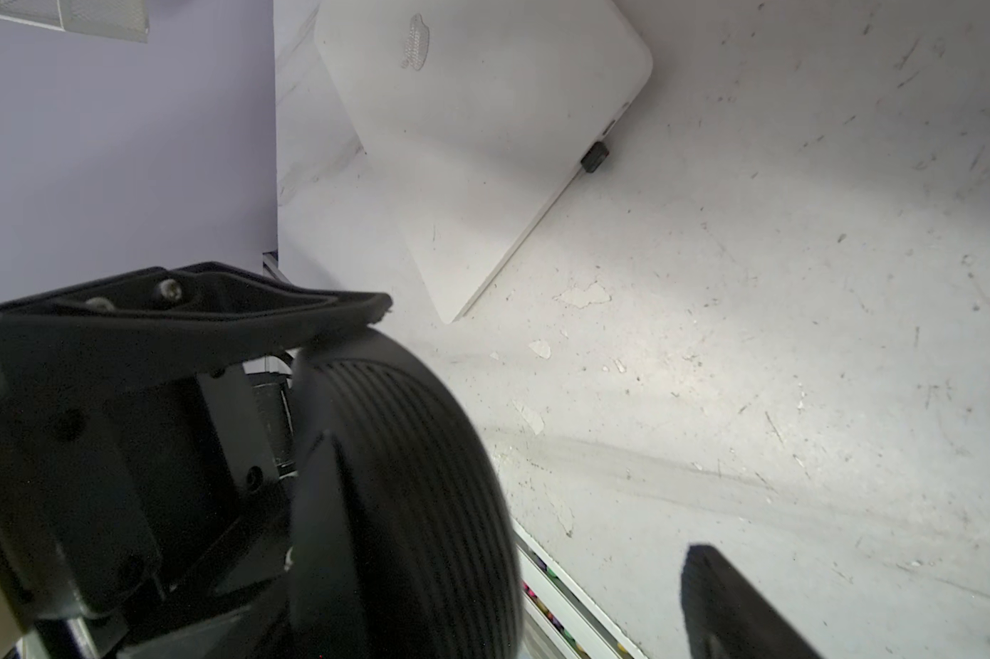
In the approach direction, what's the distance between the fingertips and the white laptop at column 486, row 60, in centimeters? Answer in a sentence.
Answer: Along where the gripper points, the separation between its tips and the white laptop at column 486, row 60 is 24.9 centimeters.
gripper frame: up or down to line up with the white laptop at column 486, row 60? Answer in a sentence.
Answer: To aim directly at the white laptop at column 486, row 60, the end effector must shift, in its own frame, up.
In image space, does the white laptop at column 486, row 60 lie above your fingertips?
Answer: Yes.
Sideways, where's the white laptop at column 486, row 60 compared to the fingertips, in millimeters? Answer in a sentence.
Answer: The left-right offset of the white laptop at column 486, row 60 with respect to the end effector is 13 millimeters left.
